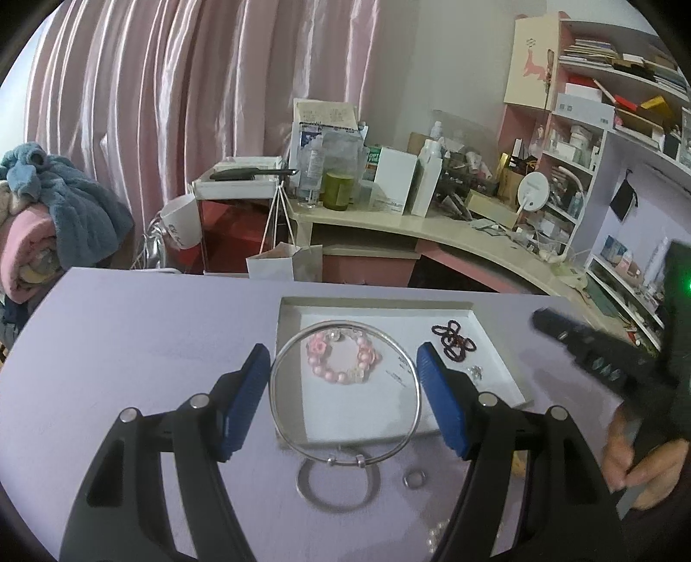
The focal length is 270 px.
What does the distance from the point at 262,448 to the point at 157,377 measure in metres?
0.144

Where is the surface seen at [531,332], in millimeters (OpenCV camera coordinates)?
(348, 92, 397)

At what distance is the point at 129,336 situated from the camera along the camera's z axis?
0.256m

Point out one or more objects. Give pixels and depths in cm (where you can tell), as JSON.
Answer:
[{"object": "lilac table", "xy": [130, 346], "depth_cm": 24.5}, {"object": "smaller silver ring bangle", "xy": [339, 486]}, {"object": "large silver bangle", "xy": [346, 456]}, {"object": "pink bead bracelet", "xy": [343, 359]}, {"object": "white tray", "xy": [372, 305], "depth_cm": 36.6}, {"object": "cluttered desk", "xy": [432, 225], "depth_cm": 78.0}]

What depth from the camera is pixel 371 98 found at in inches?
31.27

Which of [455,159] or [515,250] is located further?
[455,159]

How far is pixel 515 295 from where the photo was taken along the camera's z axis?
19.47 inches

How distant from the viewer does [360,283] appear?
2.718ft

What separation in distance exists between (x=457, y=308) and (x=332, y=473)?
307mm

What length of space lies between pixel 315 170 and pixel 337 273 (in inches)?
11.98

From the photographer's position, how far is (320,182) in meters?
0.671

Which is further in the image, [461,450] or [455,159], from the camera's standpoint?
[455,159]

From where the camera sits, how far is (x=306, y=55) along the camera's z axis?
68.8 centimetres

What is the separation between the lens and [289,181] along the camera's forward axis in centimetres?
70.4

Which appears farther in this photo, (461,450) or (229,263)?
(229,263)

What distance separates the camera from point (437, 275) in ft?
2.797

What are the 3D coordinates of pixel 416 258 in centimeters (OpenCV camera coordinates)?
(22.5, -7.4, 80.8)

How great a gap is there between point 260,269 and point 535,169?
111.7 centimetres
